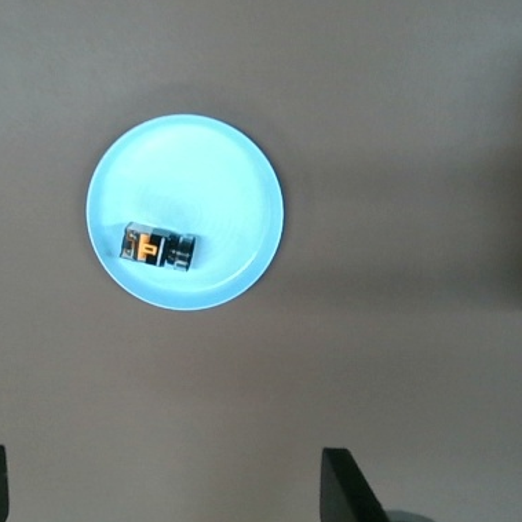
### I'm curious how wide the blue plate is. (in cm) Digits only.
18

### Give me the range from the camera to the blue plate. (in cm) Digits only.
51

